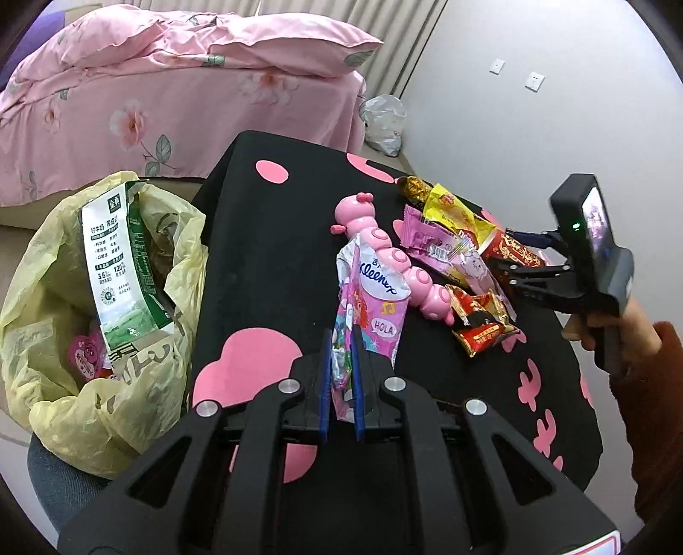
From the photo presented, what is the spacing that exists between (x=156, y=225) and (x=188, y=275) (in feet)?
0.29

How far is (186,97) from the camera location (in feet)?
1.17

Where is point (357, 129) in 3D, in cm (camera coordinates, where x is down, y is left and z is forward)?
(-34.0, -4.6, 55.5)

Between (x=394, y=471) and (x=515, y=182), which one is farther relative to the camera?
(x=515, y=182)

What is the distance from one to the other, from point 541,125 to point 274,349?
3.781ft

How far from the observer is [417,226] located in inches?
10.79

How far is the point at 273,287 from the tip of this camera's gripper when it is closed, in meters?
0.06

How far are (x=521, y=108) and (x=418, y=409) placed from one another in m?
1.26

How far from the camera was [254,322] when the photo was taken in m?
0.15

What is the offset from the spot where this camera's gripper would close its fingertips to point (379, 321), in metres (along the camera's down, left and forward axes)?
(-0.004, -0.026, 0.029)

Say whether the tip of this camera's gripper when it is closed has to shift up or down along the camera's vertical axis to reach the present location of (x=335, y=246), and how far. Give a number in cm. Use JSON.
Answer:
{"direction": "up", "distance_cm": 5.7}

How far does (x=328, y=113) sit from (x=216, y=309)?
0.44 metres

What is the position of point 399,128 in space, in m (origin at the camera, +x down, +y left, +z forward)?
(-1.032, -0.436, 1.636)

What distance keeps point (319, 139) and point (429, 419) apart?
0.50m

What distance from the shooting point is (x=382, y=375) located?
0.09 metres

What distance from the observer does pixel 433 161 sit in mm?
1411

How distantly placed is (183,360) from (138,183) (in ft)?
0.55

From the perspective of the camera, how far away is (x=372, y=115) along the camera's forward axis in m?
1.55

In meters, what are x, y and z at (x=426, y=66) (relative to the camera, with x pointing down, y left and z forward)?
(-1.591, -0.680, 1.476)

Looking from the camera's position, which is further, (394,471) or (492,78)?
(492,78)

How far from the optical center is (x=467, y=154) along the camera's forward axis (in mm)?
1122

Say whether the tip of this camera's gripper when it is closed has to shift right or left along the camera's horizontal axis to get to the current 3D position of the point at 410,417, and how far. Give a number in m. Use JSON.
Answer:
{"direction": "right", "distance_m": 0.021}

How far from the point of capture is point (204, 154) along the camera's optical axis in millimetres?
462

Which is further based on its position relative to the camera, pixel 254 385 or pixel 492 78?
pixel 492 78

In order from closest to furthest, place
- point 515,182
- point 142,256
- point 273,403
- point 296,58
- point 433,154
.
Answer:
point 273,403
point 142,256
point 296,58
point 515,182
point 433,154

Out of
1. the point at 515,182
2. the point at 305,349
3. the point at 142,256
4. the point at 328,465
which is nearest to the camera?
the point at 328,465

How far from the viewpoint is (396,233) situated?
0.28 m
